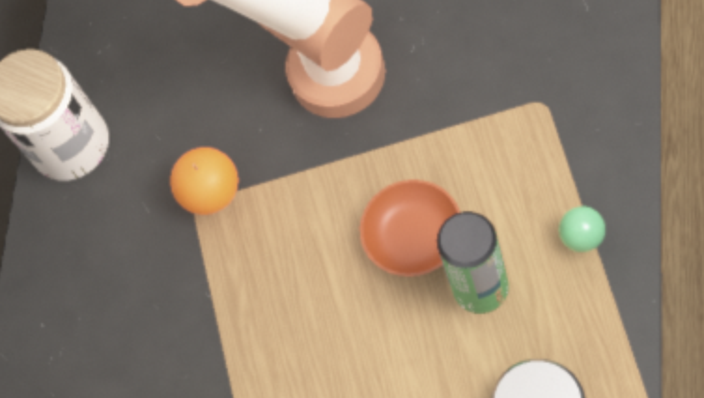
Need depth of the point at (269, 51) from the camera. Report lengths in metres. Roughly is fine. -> 1.7 m
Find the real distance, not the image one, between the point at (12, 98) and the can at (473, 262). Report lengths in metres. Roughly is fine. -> 0.5 m
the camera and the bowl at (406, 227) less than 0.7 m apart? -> nope
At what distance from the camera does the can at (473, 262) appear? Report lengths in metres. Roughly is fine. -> 1.4 m
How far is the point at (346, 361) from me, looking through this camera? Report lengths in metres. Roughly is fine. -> 1.5 m
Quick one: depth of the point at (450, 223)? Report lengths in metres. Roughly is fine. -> 1.4 m
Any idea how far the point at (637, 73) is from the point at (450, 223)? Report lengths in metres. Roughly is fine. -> 0.3 m
